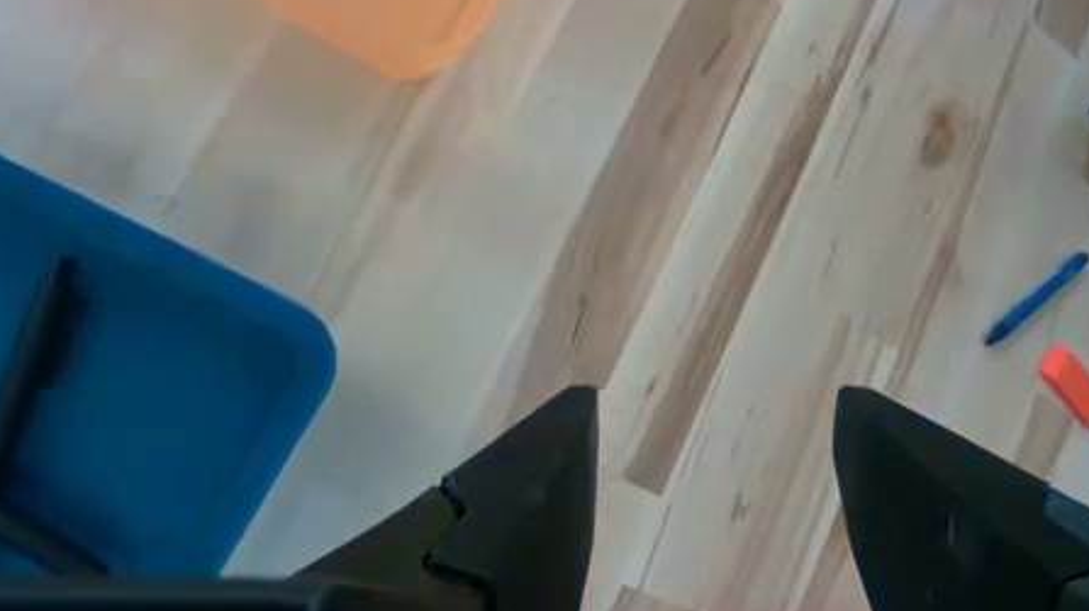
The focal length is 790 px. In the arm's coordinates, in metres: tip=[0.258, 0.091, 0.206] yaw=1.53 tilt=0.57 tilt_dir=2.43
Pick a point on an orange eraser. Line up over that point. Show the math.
Orange eraser: pixel (1068, 376)
Where the gripper would land: (477, 385)
Error right in the picture ≈ 0.322 m
Error up in the picture ≈ -0.001 m
Picture right, in the arm's axes = (cos(yaw), sin(yaw)) = (cos(1.53), sin(1.53)) = (0.041, 0.999)
Picture up, in the arm's axes = (-sin(yaw), cos(yaw)) = (-0.999, 0.041)
Move = error right * picture right + error up * picture up = 0.322 * (0.041, 0.999) + (-0.001) * (-0.999, 0.041) = (0.014, 0.322) m
Target = tip + move = (0.258, 0.091) + (0.014, 0.322) = (0.272, 0.413) m
Distance to move = sqrt(0.014^2 + 0.322^2) = 0.322 m
Lined up before moving (within 0.02 m)? 0.322 >= 0.02, so no
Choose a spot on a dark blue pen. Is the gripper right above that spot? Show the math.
Dark blue pen: pixel (1046, 293)
Where the gripper would land: (477, 385)
Error right in the picture ≈ 0.306 m
Error up in the picture ≈ 0.045 m
Picture right, in the arm's axes = (cos(yaw), sin(yaw)) = (cos(1.53), sin(1.53)) = (0.041, 0.999)
Picture up, in the arm's axes = (-sin(yaw), cos(yaw)) = (-0.999, 0.041)
Move = error right * picture right + error up * picture up = 0.306 * (0.041, 0.999) + 0.045 * (-0.999, 0.041) = (-0.032, 0.308) m
Target = tip + move = (0.258, 0.091) + (-0.032, 0.308) = (0.226, 0.399) m
Distance to move = sqrt((-0.032)^2 + 0.308^2) = 0.310 m
Lined up (within 0.02 m)? 0.310 >= 0.02, so no
